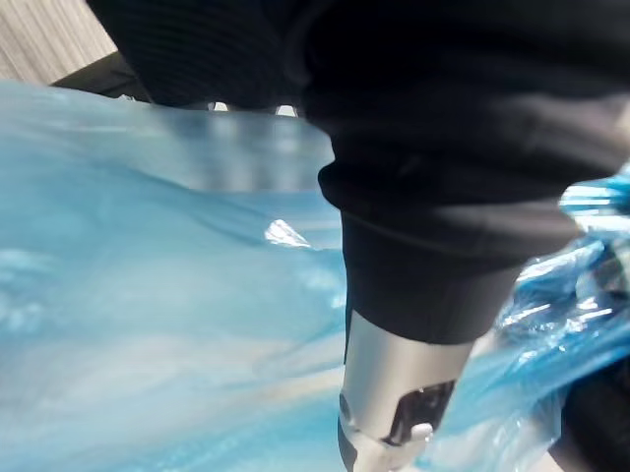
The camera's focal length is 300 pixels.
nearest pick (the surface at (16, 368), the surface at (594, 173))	The surface at (594, 173)
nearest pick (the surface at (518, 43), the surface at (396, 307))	The surface at (518, 43)
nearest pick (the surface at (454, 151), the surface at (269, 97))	The surface at (454, 151)
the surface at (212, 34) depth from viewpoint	6.5 centimetres
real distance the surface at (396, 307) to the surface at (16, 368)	20.5 centimetres
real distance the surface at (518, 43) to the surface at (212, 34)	6.0 centimetres
